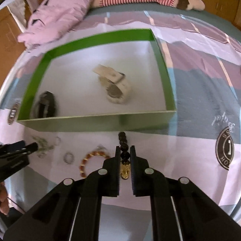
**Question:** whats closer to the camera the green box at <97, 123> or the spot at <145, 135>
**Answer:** Out of the green box at <97, 123> and the spot at <145, 135>, closest to the camera is the green box at <97, 123>.

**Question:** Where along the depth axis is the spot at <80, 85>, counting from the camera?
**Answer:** The picture puts the spot at <80, 85> at a depth of 9.7 in.

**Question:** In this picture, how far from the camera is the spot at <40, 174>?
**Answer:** Relative to the camera, the spot at <40, 174> sits at a depth of 7.4 in.

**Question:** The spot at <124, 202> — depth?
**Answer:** The distance between the lens and the spot at <124, 202> is 6.0 in.

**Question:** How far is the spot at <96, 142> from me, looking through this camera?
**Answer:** From the viewpoint of this photo, the spot at <96, 142> is 7.7 in away.

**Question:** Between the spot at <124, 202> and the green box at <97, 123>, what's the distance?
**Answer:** A straight line from the spot at <124, 202> to the green box at <97, 123> would be 5.3 in long.

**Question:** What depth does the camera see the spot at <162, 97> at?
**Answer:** By my estimate, the spot at <162, 97> is 8.0 in from the camera.

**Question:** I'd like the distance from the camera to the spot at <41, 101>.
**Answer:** From the lens, the spot at <41, 101> is about 8.8 in away.

